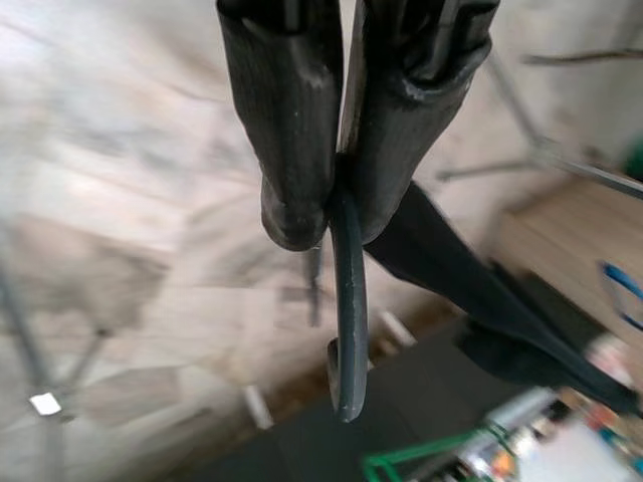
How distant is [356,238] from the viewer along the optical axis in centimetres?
7.6

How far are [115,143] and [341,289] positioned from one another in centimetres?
78.8

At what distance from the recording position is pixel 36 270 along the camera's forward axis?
31.04 inches

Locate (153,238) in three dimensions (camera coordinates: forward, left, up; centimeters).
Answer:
(86.6, 36.2, 1.9)

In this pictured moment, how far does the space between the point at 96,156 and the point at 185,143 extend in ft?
0.522

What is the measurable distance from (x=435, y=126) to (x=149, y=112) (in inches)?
30.84

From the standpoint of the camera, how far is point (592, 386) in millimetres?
411

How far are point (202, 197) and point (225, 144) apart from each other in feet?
0.416

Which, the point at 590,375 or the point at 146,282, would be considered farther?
the point at 146,282

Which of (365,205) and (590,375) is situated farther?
(590,375)

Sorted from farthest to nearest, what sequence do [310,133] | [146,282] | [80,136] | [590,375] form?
[146,282], [80,136], [590,375], [310,133]

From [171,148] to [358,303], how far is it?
796mm

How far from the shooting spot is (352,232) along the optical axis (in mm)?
76

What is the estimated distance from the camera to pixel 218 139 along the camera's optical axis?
819 mm

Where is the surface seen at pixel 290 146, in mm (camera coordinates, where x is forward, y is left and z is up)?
(62, 5, 16)

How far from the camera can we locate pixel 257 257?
3.519 ft

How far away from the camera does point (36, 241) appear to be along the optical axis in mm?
766

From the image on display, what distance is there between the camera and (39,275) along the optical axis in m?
0.794

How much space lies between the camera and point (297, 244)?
8.9 centimetres

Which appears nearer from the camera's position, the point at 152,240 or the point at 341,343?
the point at 341,343

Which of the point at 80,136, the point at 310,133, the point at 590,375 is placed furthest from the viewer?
the point at 80,136

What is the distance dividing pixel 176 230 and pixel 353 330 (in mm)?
875

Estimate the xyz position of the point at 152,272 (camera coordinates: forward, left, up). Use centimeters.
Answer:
(91.3, 38.4, -5.8)
